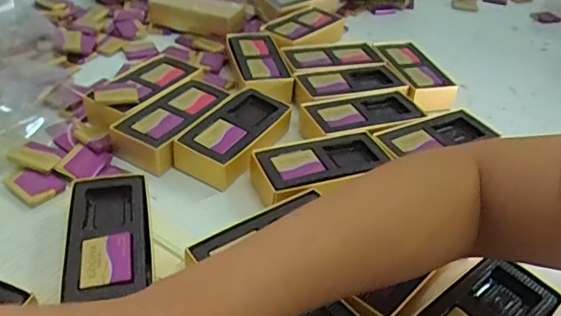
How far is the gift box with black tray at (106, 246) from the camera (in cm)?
35.0
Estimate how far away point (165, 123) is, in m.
0.45
